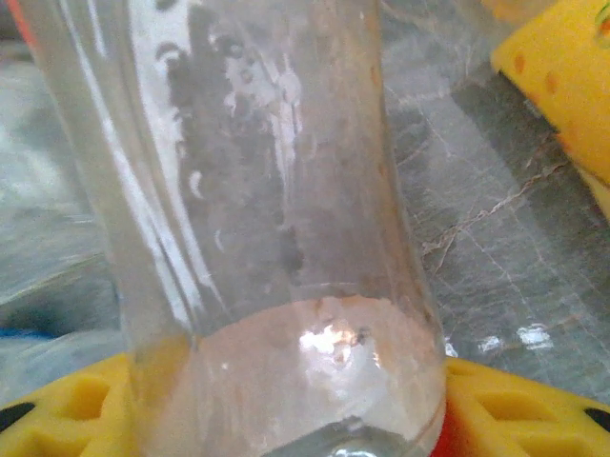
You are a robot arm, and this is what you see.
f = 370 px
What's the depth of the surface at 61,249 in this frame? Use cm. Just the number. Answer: 16.8
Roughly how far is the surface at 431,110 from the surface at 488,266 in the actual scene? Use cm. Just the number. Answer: 5.8
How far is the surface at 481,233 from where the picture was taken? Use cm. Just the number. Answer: 13.0
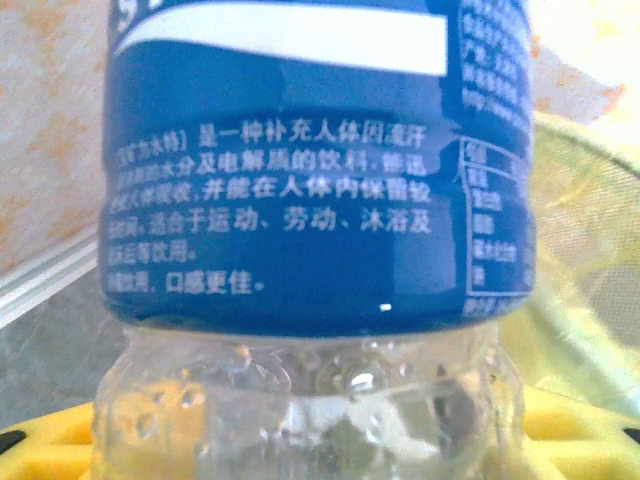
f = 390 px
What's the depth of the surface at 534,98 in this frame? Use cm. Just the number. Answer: 47.4
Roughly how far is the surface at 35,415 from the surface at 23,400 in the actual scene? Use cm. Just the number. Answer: 1.6
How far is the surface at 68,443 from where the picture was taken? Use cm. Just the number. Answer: 6.7
